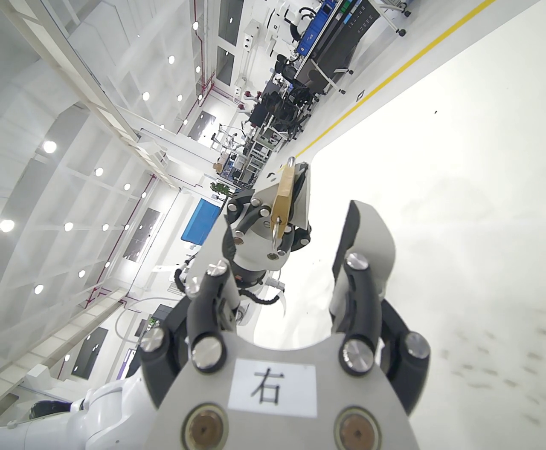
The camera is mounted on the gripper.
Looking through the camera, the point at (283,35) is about 334.9 centimeters away.
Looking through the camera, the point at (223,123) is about 616.7 centimeters away.
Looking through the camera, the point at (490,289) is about 15.6 centimeters away.
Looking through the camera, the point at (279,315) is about 47.8 centimeters away.
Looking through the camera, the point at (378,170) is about 35.2 centimeters away.
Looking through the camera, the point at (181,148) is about 500.2 centimeters away.
